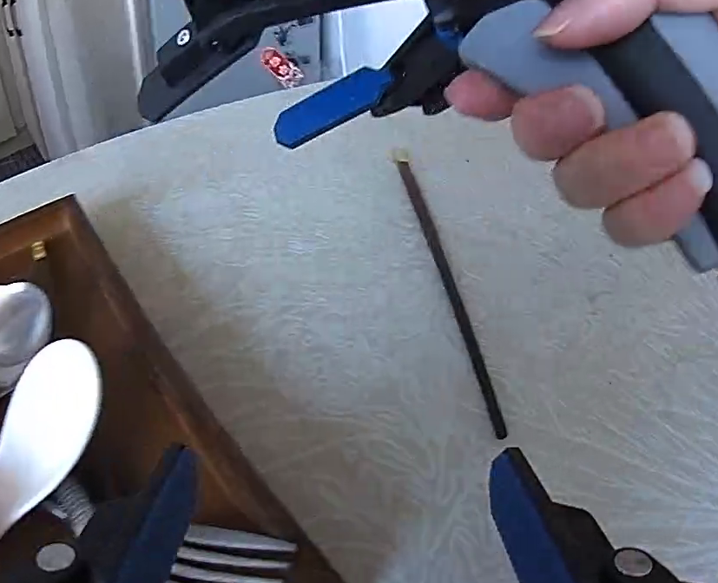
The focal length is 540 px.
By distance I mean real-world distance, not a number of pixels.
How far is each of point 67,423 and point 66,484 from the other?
0.022m

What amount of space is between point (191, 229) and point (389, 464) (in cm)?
19.0

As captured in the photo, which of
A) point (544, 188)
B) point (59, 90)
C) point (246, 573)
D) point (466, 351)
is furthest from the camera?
point (59, 90)

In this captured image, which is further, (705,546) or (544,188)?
(544,188)

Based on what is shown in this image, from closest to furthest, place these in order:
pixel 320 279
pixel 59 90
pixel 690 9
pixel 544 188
pixel 690 9 < pixel 320 279 < pixel 544 188 < pixel 59 90

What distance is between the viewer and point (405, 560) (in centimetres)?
15.9

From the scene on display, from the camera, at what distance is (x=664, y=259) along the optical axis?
29.5 centimetres

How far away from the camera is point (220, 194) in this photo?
33.8 cm

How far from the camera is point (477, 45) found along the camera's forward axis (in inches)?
4.93

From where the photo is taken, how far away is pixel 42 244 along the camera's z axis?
0.276 meters

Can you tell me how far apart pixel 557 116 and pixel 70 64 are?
127.8 cm

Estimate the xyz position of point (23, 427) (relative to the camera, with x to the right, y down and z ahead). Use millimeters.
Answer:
(-114, 45, 152)

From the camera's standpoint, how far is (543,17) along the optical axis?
0.387 feet

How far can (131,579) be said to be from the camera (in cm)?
7.2

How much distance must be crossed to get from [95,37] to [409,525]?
1.087m

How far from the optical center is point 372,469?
186 mm

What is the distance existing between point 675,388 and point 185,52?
244 mm

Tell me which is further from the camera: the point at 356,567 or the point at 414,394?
the point at 414,394

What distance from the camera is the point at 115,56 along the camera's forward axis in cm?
84.7

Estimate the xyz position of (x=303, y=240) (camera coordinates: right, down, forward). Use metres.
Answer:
(-0.031, -0.028, 0.297)

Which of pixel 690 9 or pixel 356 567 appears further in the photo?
pixel 356 567

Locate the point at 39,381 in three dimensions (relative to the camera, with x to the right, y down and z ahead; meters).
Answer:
(-0.110, 0.030, 0.159)

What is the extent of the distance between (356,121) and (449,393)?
28.9cm
